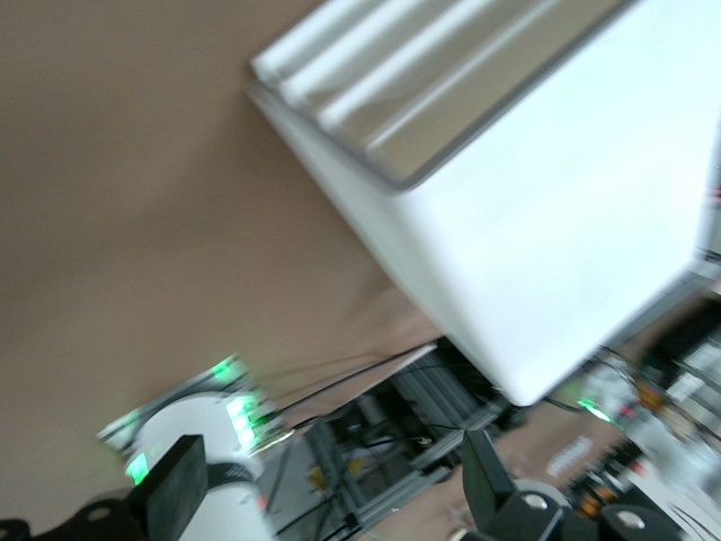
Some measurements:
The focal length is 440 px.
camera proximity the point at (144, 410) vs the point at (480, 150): point at (480, 150)
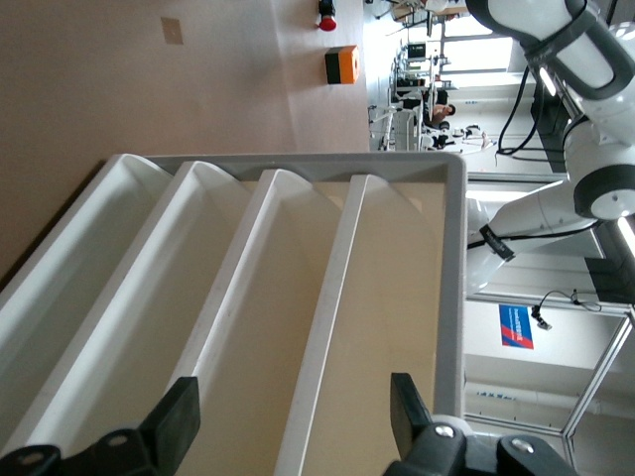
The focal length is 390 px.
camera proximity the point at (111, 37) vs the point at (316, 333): point at (316, 333)
